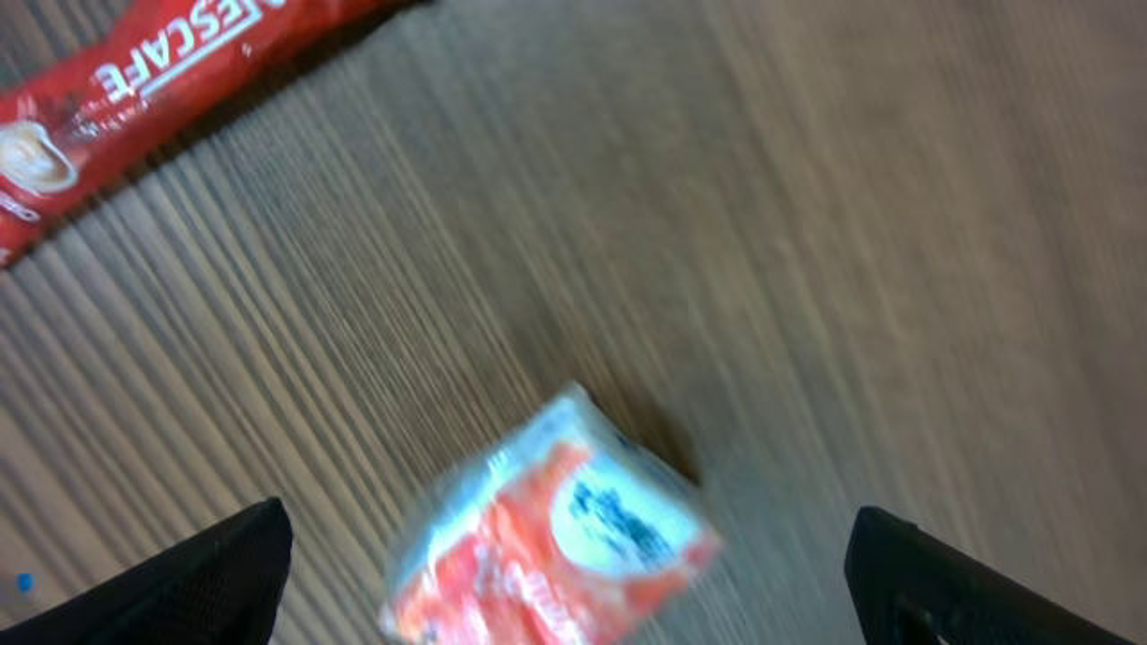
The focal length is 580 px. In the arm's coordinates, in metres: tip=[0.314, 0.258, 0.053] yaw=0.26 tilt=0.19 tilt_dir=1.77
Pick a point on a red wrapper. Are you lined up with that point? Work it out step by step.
Red wrapper: pixel (90, 115)
Spot straight below the gripper: (566, 431)
Error right in the picture ~ -0.109 m
Error up in the picture ~ 0.070 m
Picture right, in the arm's axes = (cos(yaw), sin(yaw)) = (cos(0.26), sin(0.26)) = (0.966, 0.257)
Picture up, in the arm's axes = (-sin(yaw), cos(yaw)) = (-0.257, 0.966)
Move = error right * picture right + error up * picture up = -0.109 * (0.966, 0.257) + 0.070 * (-0.257, 0.966) = (-0.123, 0.040) m
Goal = tip + move = (0.314, 0.258) + (-0.123, 0.040) = (0.191, 0.298) m
Length of the move = sqrt((-0.123)**2 + 0.040**2) = 0.129 m
Lined up (within 0.02 m)? 0.129 >= 0.02, so no
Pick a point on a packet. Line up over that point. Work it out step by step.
Packet: pixel (567, 538)
Spot straight below the gripper: (566, 431)
Error right in the picture ~ 0.001 m
Error up in the picture ~ -0.025 m
Picture right, in the arm's axes = (cos(yaw), sin(yaw)) = (cos(0.26), sin(0.26)) = (0.966, 0.257)
Picture up, in the arm's axes = (-sin(yaw), cos(yaw)) = (-0.257, 0.966)
Move = error right * picture right + error up * picture up = 0.001 * (0.966, 0.257) + (-0.025) * (-0.257, 0.966) = (0.007, -0.024) m
Goal = tip + move = (0.314, 0.258) + (0.007, -0.024) = (0.321, 0.234) m
Length of the move = sqrt(0.007**2 + (-0.024)**2) = 0.025 m
Lined up before the move (within 0.02 m)? 0.025 >= 0.02, so no
